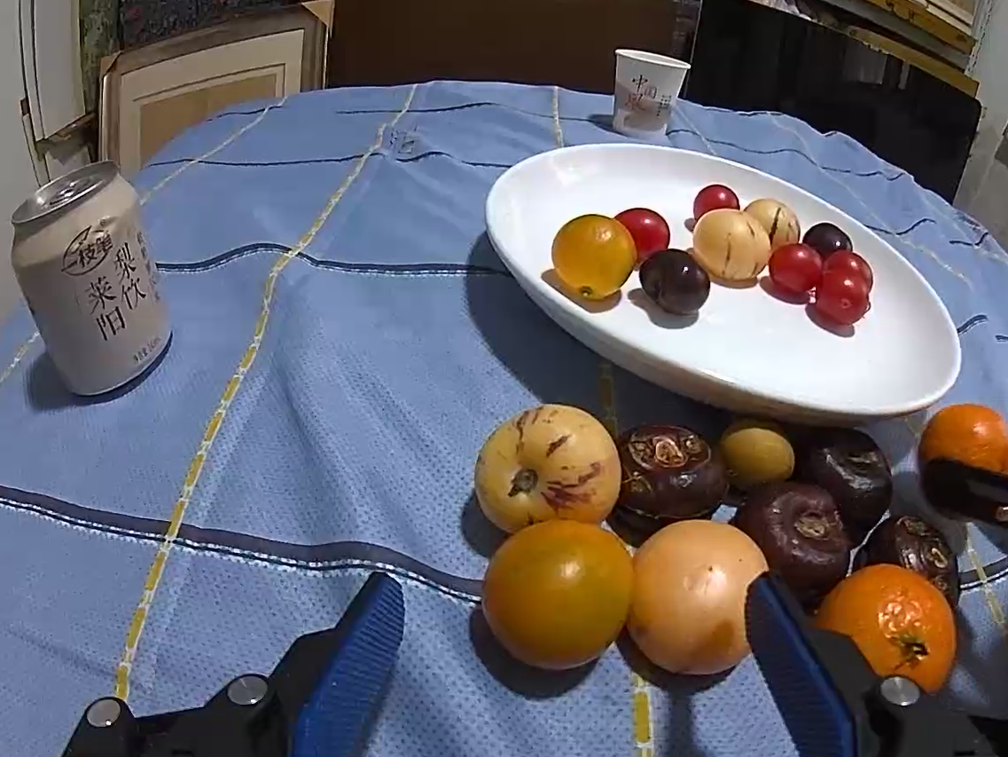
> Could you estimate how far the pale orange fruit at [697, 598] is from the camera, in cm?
~13.2 cm
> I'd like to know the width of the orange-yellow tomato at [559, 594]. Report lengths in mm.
~36 mm
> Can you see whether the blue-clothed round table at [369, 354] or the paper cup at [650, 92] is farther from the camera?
The paper cup
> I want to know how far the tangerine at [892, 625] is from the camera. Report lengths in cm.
~12.0 cm
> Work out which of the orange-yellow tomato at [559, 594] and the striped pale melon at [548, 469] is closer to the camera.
The orange-yellow tomato
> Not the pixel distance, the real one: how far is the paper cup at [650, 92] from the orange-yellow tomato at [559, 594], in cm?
~48.0 cm
